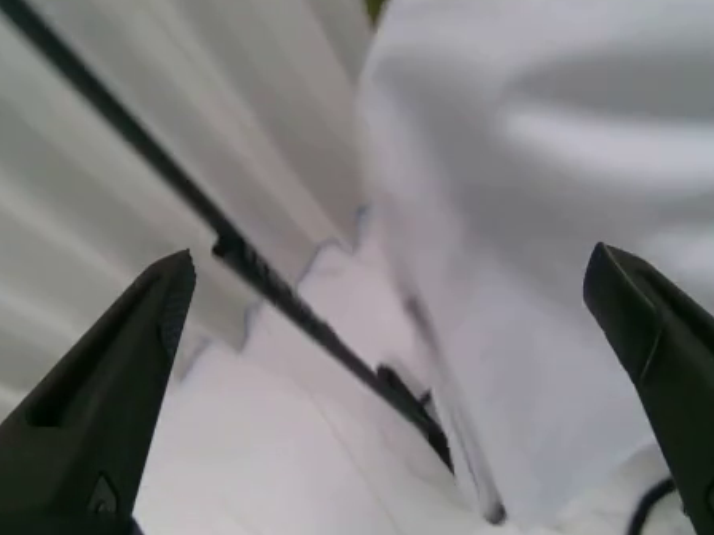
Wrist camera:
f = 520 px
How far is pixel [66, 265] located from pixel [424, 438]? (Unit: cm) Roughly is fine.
86 centimeters

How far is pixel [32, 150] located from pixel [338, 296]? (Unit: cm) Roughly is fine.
78 centimeters

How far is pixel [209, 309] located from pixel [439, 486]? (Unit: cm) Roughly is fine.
72 centimeters

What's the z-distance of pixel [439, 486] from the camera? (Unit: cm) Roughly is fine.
104 centimeters

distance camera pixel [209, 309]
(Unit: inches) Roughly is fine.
53 inches

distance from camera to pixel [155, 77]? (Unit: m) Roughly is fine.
0.96 meters

